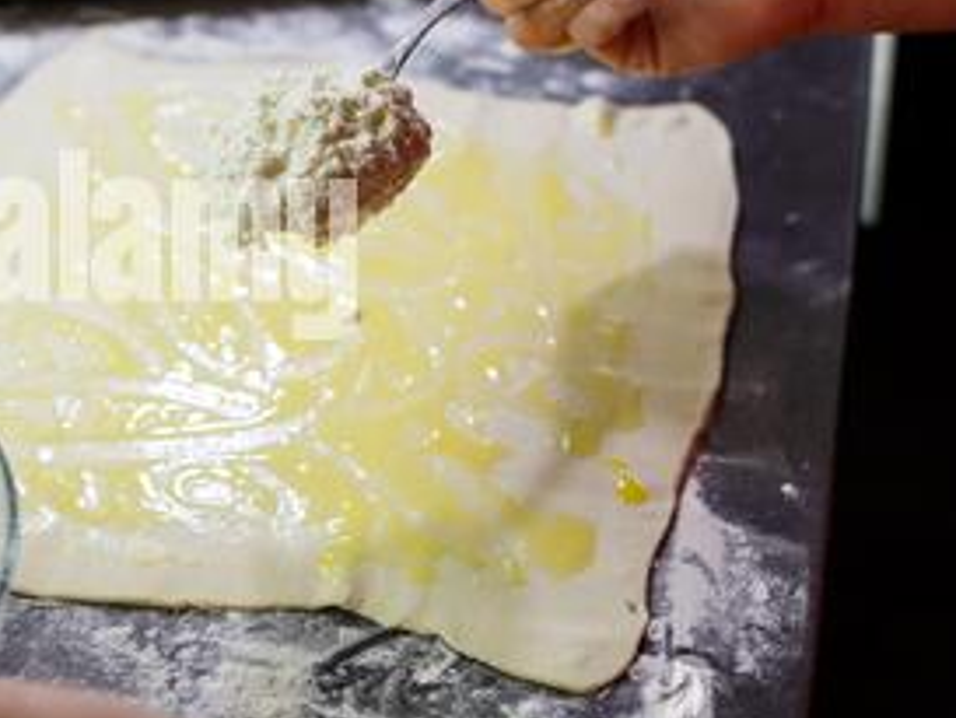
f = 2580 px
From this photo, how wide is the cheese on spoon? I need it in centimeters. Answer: Around 6.9 centimetres, I'd say.
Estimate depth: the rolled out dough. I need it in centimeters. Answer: Roughly 93.4 centimetres.
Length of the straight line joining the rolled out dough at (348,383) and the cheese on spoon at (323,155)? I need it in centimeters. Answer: 8.9 centimetres
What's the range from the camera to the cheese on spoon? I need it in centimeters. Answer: Depth: 89.7 centimetres.
